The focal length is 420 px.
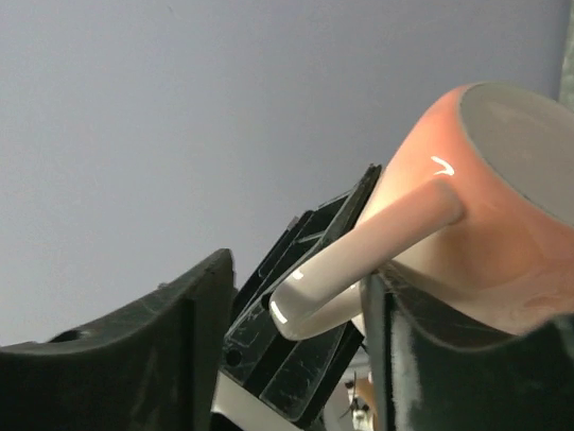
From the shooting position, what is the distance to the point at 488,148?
11.4cm

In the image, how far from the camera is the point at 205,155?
56.2cm

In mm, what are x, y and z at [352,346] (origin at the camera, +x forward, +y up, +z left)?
(205, -64, -32)

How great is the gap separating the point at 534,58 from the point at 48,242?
2.337 feet

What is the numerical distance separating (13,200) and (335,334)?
1.855 ft

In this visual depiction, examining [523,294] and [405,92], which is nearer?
[523,294]

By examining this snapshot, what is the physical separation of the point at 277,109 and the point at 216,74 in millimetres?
85

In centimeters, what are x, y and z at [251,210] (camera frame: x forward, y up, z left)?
(60.1, 0.7, 4.9)

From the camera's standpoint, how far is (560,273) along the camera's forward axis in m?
0.11

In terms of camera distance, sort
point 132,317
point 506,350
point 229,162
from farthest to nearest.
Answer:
1. point 229,162
2. point 132,317
3. point 506,350

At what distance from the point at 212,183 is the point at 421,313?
0.52 meters

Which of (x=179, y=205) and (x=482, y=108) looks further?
(x=179, y=205)

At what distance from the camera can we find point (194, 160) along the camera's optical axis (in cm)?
56.5

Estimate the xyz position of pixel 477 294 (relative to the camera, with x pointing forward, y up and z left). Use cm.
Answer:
(12.2, -2.4, -5.7)

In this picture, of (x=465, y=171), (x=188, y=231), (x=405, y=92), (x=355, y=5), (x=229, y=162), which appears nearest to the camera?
(x=465, y=171)

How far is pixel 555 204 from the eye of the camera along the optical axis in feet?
0.35

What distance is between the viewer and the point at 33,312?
0.68 meters

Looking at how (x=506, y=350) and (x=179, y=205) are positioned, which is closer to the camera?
(x=506, y=350)

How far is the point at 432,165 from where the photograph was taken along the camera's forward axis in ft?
0.40

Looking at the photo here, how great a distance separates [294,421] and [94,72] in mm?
478

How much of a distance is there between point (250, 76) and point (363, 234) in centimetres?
44.0

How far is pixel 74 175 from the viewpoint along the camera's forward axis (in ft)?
1.89

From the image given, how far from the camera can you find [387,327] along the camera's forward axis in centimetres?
8.7
